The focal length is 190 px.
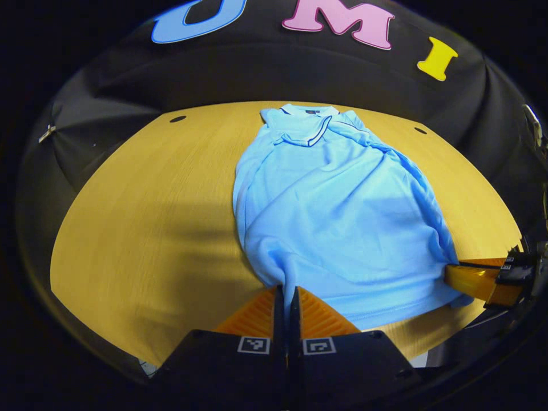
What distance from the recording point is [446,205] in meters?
0.204

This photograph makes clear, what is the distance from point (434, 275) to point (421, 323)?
0.204 ft

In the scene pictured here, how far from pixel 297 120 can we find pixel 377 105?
0.392 metres

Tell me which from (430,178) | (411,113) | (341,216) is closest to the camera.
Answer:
(341,216)

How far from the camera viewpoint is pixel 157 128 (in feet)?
1.344

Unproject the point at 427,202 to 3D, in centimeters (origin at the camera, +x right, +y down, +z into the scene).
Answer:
(21.0, -0.6, 18.9)

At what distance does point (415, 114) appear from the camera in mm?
494

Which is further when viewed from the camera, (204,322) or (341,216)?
(341,216)

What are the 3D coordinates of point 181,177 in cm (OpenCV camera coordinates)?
(-13.8, -4.7, 24.7)

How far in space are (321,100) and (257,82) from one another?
0.225 meters

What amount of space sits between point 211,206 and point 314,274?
0.458 ft

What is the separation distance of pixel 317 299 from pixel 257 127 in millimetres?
372

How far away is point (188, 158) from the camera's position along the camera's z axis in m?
0.281

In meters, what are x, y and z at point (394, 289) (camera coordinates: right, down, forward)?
(0.110, 0.090, 0.129)

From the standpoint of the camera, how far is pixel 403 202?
203 millimetres

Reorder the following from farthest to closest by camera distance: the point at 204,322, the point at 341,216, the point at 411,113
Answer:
the point at 411,113, the point at 341,216, the point at 204,322

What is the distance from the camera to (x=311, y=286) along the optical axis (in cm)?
13.8

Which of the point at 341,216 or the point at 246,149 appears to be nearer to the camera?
the point at 341,216

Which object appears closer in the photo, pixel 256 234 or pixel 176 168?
pixel 256 234

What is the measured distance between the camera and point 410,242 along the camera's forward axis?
0.162 metres

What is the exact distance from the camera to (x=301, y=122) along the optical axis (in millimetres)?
367

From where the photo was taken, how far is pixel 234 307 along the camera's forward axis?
13.0 centimetres

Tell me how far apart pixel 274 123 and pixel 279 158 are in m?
0.149
